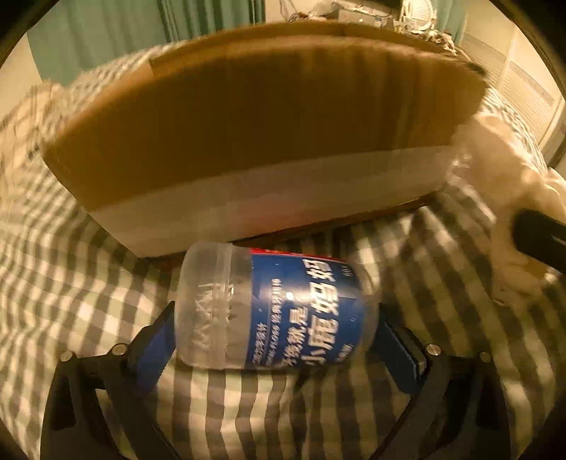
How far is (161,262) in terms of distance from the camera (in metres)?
0.121

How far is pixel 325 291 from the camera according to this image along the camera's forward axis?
0.086 metres

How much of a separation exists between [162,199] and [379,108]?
0.090 meters

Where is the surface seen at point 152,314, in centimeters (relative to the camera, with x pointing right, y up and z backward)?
(-7.0, -4.1, -10.5)

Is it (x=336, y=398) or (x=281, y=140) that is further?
(x=336, y=398)

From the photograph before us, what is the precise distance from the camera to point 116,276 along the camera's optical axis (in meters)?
0.105

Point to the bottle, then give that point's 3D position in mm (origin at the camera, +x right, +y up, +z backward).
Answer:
[269,311], at (-2, -26, -79)

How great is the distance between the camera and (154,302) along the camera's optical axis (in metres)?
0.112

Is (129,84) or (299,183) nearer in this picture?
(129,84)

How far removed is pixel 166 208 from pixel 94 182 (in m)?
0.035

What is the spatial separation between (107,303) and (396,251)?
18.4 cm

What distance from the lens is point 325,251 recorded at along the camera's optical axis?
15.0 centimetres

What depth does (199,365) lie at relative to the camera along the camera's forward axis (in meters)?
0.082

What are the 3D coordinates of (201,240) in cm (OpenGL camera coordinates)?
(-3.7, 0.1, -10.6)

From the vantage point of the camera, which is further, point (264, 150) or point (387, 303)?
point (387, 303)

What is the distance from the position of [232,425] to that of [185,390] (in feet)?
0.110

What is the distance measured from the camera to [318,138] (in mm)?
69

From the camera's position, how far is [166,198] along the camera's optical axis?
3.12 inches
